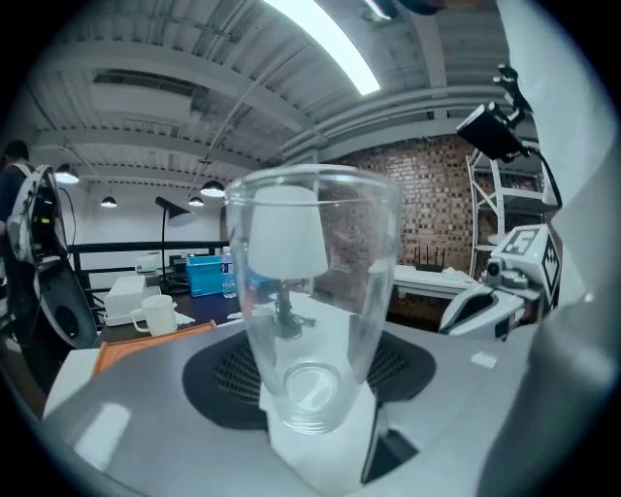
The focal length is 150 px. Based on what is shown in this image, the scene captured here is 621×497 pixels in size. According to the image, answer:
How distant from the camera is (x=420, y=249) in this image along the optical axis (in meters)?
1.509

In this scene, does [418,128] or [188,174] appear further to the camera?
[188,174]

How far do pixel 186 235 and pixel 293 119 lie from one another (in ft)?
16.270

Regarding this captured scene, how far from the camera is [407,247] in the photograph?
1.613 m

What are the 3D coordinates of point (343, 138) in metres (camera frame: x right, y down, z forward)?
(0.557, -1.805, 2.059)

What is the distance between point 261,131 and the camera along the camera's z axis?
2.199m

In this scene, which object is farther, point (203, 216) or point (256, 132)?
point (203, 216)

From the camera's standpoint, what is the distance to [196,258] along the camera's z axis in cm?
73.7

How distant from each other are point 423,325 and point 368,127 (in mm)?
2755

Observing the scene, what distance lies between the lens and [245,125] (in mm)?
1947

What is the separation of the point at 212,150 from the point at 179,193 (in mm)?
2757

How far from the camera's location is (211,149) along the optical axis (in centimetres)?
204.3

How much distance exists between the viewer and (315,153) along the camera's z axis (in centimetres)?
231.0

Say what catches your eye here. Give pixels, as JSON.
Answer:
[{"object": "clear glass tumbler", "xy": [316, 311]}]

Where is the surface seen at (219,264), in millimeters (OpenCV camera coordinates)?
(-432, 81, 636)

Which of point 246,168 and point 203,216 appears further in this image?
point 203,216

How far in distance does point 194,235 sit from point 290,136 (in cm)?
454.5

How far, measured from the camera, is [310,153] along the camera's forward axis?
2372 millimetres
